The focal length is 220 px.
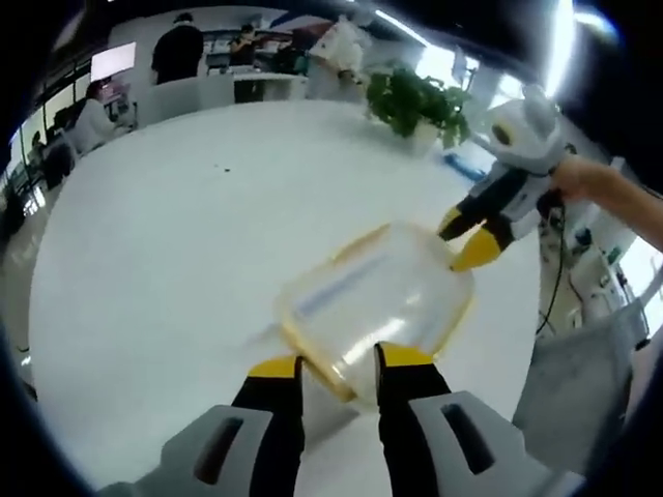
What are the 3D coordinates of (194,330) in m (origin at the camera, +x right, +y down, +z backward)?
(-0.137, 0.076, -0.168)

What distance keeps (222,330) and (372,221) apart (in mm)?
254

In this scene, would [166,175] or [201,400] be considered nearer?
[201,400]

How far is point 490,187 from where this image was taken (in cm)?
18.9

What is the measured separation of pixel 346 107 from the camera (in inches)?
38.52

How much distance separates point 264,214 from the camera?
292 millimetres

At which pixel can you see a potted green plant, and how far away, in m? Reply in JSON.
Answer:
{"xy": [415, 101], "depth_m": 0.484}

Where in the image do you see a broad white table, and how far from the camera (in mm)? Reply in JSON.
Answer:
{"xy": [176, 238], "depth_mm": 231}

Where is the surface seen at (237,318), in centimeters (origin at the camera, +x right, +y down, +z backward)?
(-9.6, 6.5, -18.9)

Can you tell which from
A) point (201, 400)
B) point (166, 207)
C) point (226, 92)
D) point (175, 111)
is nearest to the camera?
point (201, 400)

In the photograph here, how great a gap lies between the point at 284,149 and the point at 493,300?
502 millimetres

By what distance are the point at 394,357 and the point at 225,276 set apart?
0.631 feet

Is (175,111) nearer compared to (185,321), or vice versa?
(185,321)

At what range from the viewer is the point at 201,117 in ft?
1.86

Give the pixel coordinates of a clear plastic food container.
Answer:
(375, 307)

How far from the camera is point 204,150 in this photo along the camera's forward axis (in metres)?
0.40

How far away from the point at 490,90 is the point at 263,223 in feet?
15.89

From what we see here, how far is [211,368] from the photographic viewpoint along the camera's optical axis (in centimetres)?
15.1

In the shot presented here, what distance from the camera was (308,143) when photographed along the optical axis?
1.632 feet

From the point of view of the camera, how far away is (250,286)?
21.6cm
